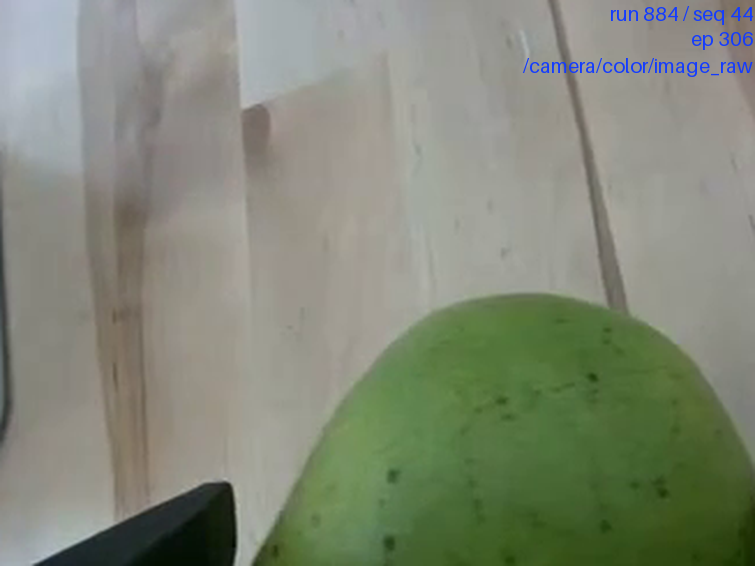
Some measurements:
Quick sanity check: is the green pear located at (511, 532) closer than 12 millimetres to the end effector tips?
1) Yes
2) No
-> 2) No
